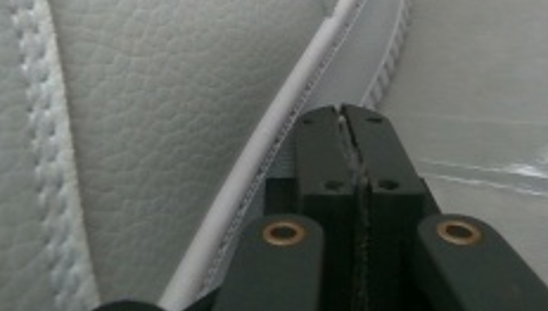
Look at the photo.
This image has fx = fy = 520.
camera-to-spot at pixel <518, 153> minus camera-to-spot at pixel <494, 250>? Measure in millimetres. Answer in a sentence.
The extra depth of the spot at pixel <518, 153> over the spot at pixel <494, 250> is 46 mm.
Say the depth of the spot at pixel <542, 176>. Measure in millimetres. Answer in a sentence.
The camera's distance to the spot at pixel <542, 176> comes out to 106 mm.
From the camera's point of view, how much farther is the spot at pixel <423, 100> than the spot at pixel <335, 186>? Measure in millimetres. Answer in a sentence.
The extra depth of the spot at pixel <423, 100> over the spot at pixel <335, 186> is 47 mm.
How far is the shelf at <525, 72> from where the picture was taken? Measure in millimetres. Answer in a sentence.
The estimated depth of the shelf at <525, 72> from the camera is 120 mm.
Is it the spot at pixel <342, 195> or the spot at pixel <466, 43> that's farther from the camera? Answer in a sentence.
Comparing how far the spot at pixel <342, 195> and the spot at pixel <466, 43> are from the camera, the farther is the spot at pixel <466, 43>.
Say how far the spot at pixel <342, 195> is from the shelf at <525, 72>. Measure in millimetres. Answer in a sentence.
The distance from the spot at pixel <342, 195> to the shelf at <525, 72> is 71 mm.
